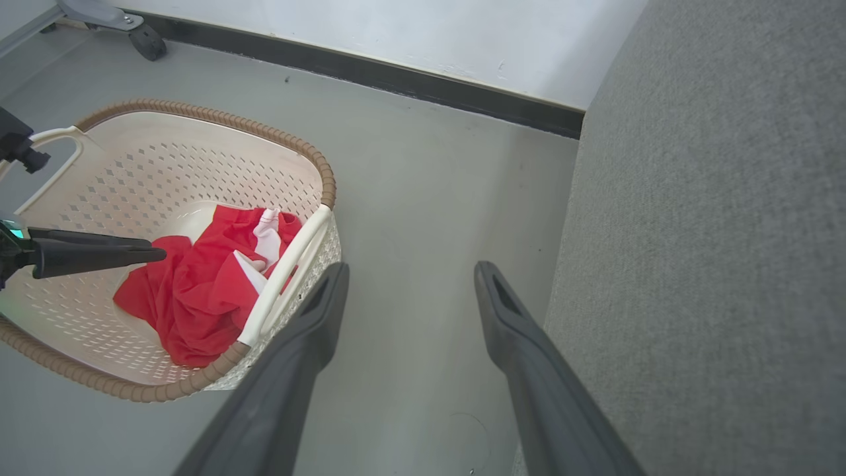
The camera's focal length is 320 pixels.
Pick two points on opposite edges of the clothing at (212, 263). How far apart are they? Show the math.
Physical size ≈ 17.3 cm
Endpoints: (160, 338), (250, 210)
Apparent size = √((250 − 160)² + (338 − 210)²) = 156 px
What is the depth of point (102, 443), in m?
0.319
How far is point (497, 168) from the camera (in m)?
0.459
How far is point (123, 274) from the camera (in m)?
0.366
